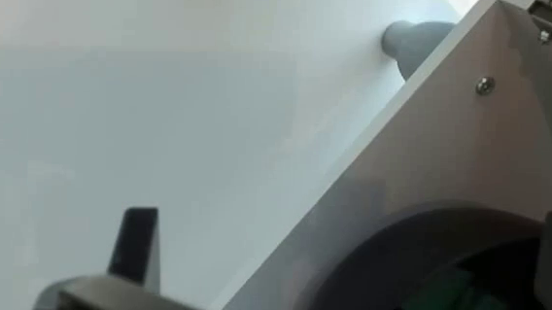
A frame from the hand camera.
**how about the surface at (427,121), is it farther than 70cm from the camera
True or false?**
false

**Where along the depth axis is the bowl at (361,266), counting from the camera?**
The bowl at (361,266) lies at roughly 0.360m from the camera.

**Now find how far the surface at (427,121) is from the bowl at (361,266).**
The direct distance between the bowl at (361,266) and the surface at (427,121) works out to 0.078m.

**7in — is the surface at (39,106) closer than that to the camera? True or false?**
false

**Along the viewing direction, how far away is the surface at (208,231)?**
The surface at (208,231) lies at roughly 0.416m from the camera.

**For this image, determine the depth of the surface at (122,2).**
Relative to the camera, the surface at (122,2) sits at a depth of 0.331m.

